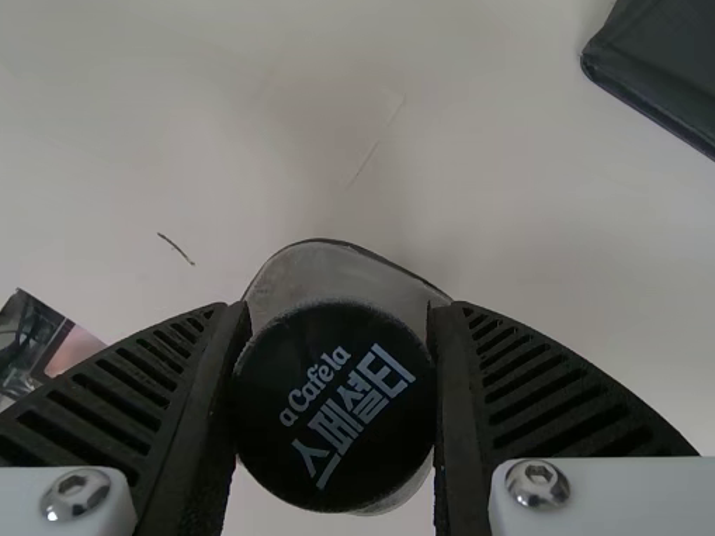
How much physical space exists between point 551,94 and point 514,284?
0.097 meters

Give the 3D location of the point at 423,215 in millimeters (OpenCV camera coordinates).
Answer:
(32, -25, 268)

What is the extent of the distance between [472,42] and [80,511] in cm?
27.0

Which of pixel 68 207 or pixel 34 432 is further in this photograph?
pixel 68 207

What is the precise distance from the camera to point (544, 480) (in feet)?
0.207

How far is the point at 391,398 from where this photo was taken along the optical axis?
9.3 centimetres

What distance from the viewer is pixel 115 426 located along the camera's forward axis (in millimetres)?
80

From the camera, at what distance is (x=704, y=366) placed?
0.873 feet

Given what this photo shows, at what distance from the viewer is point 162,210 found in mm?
265

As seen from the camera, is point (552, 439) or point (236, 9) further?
point (236, 9)

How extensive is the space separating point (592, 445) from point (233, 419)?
58 millimetres

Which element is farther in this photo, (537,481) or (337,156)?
(337,156)

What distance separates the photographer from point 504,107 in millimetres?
273

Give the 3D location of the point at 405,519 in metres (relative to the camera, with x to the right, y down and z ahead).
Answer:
(0.023, 0.119, 0.257)

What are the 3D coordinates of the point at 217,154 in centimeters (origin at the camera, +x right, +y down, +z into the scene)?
(-6.7, -5.4, 26.8)

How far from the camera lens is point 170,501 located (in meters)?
0.069

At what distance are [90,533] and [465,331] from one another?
0.226ft

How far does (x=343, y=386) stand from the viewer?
0.305 ft

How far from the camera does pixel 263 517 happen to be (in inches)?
10.06

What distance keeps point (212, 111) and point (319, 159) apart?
0.056 metres

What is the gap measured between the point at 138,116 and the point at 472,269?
176mm
